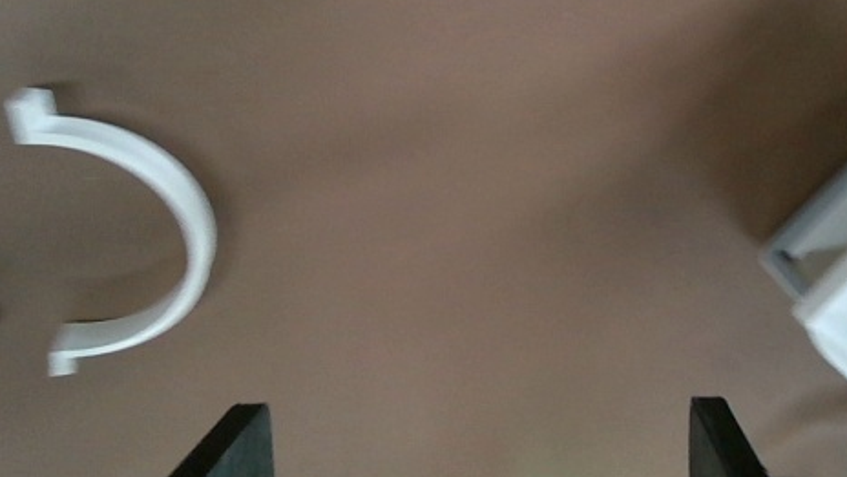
Going 10cm along the direction the fingers point: short of the white curved plastic clip still? Write 1 for yes and 0 for no.
Answer: 1
What's the lateral misalignment of the white curved plastic clip relative to the jaws? Measure in cm.
Answer: Left: 26.7cm.
According to the camera on the gripper, do we move up or down to point at the white curved plastic clip?
Answer: Up.
